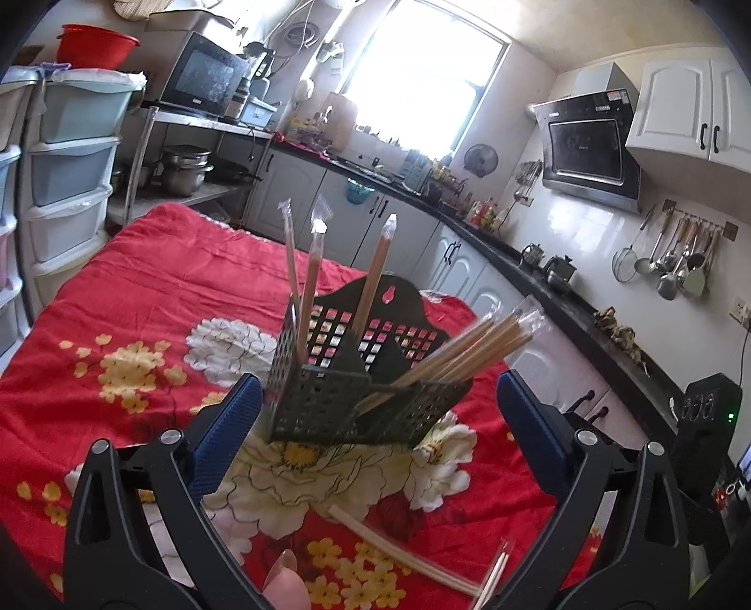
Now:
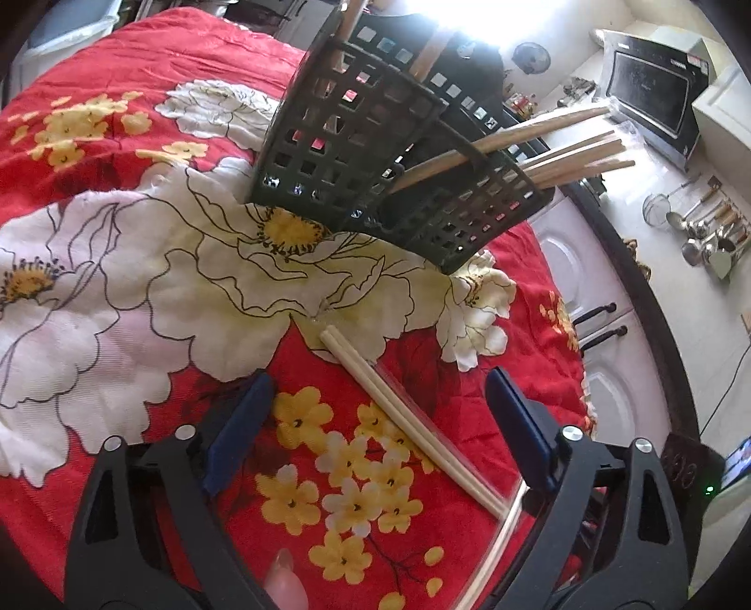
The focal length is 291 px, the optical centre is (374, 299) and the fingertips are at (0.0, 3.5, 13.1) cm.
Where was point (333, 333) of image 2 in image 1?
[335, 509]
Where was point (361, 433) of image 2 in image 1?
[359, 557]
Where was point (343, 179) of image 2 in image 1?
[324, 420]
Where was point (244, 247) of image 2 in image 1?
[275, 469]
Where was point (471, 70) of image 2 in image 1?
[396, 307]
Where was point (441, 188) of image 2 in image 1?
[388, 410]
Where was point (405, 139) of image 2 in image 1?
[354, 398]
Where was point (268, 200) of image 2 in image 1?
[282, 437]
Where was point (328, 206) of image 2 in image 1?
[320, 434]
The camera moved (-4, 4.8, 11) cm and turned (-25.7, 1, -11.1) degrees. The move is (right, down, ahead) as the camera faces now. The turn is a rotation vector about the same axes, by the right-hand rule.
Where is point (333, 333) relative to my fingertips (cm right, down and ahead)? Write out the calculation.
In image 1: (335, 509)
Lens distortion: too large to triangulate
Depth by eye ≈ 13.8 cm
Right of the camera = (x - centre x) · depth / focal length = (333 - 374) · 13.8 / 291 = -1.9 cm
Down from the camera = (y - centre y) · depth / focal length = (333 - 299) · 13.8 / 291 = 1.6 cm
Offset = (right, down, depth) - fingertips = (-1.9, 1.6, 13.8) - (0.0, 3.5, 13.1) = (-1.9, -1.9, 0.7) cm
If I closed now, would that point be between the fingertips? maybe
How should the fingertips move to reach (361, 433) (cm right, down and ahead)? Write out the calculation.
In image 1: (359, 557)
Lens distortion: too large to triangulate
Depth by eye ≈ 12.1 cm
Right of the camera ≈ -0.6 cm
Down from the camera ≈ 6.1 cm
Offset = (right, down, depth) - fingertips = (-0.6, 6.1, 12.1) - (0.0, 3.5, 13.1) = (-0.6, 2.6, -1.0) cm
If I closed now, would that point be between the fingertips? no
